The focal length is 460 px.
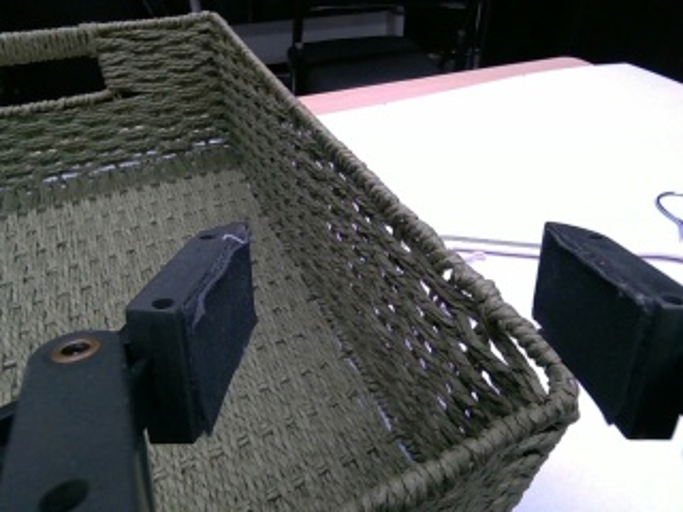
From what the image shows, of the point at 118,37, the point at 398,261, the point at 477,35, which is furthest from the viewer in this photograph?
the point at 477,35

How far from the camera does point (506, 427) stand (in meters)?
0.108

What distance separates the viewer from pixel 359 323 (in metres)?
0.238

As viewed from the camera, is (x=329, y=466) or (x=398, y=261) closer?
(x=398, y=261)

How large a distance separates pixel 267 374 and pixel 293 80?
40.58 inches

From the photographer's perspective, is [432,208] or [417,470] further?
[432,208]

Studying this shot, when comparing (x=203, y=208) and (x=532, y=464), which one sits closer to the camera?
(x=532, y=464)

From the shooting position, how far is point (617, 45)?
1178mm

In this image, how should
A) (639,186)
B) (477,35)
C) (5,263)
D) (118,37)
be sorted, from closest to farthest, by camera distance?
(5,263) < (118,37) < (639,186) < (477,35)

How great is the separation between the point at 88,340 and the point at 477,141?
442 millimetres

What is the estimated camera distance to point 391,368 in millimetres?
214

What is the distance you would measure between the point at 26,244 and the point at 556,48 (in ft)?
4.879

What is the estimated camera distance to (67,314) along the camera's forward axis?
283 millimetres

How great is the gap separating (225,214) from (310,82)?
2.862 feet

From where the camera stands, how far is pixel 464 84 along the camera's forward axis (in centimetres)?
60.4

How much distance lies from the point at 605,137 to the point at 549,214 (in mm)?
175

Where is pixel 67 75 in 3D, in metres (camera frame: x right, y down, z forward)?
(-0.960, -0.634, 1.661)

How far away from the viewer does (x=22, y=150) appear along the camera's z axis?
36.5cm

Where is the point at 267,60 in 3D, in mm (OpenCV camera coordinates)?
(-258, -695, 1652)

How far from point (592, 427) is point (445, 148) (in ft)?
0.962

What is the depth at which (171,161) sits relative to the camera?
413 mm

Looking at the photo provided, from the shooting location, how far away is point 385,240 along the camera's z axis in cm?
18.6

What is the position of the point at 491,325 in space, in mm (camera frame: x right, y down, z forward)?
(45, 21, 135)
